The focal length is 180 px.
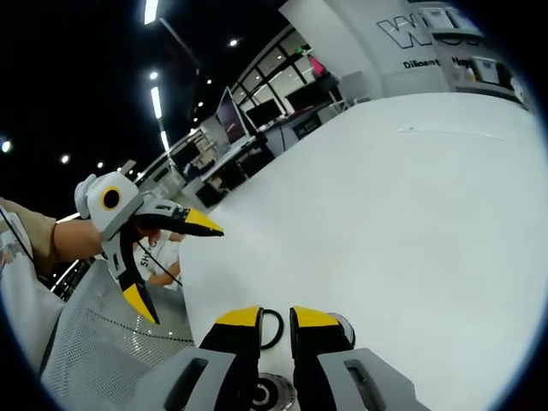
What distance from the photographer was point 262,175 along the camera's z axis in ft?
1.858

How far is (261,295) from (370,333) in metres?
0.130

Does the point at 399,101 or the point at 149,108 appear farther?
the point at 149,108

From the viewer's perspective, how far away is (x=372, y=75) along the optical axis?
4.110 ft

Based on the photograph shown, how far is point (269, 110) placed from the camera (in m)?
2.054

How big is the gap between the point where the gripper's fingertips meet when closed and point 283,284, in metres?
0.072

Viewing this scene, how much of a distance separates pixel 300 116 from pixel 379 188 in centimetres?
175.8

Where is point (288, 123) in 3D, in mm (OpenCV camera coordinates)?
(130, -954, 1686)

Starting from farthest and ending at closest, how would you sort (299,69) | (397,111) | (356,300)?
1. (299,69)
2. (397,111)
3. (356,300)

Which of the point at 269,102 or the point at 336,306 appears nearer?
the point at 336,306

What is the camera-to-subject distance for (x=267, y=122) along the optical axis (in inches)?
82.28

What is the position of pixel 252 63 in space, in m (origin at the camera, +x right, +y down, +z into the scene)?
(-0.454, -2.870, 2.477)

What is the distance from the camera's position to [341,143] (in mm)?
442

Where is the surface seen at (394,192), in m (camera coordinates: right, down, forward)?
(0.160, -0.033, 0.206)

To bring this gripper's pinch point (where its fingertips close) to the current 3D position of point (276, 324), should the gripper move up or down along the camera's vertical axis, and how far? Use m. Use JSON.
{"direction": "down", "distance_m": 0.047}

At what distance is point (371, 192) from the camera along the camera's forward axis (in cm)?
23.4

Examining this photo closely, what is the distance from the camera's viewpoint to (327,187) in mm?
306

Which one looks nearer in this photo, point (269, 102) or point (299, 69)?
point (269, 102)

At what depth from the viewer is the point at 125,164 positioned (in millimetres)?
2548

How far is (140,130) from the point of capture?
240.3cm

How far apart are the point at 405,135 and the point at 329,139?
10.32 inches

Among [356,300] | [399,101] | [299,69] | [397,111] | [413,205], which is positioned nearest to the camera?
[356,300]

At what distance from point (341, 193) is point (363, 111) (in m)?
0.611

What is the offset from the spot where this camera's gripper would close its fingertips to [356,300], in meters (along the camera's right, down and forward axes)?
(0.067, 0.013, 0.010)

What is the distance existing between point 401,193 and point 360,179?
0.084 meters

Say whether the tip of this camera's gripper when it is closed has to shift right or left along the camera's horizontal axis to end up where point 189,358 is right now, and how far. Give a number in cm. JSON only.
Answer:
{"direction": "left", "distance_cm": 3.4}

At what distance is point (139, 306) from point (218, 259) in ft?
0.644
